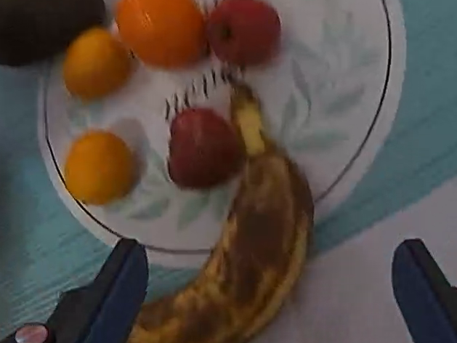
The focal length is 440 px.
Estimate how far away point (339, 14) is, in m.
0.198
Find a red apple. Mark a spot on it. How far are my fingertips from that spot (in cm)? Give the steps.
Where the fingertips would meet: at (273, 250), depth ≈ 12.9 cm
Red apple: at (241, 23), depth ≈ 18.0 cm
Ahead = object depth − fingertip depth = 18.0 − 12.9 = 5.1 cm
Right of the fingertips ≈ -1.3 cm
Down from the fingertips ≈ -8.0 cm
Total distance = √(ahead² + right² + down²) = √(5.1² + (-1.3)² + (-8.0)²) = 9.6 cm
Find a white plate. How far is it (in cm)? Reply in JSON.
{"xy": [330, 92], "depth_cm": 19.0}
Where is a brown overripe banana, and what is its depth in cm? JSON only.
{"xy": [253, 266], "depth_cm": 15.2}
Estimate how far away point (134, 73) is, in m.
0.221
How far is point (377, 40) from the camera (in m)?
0.190
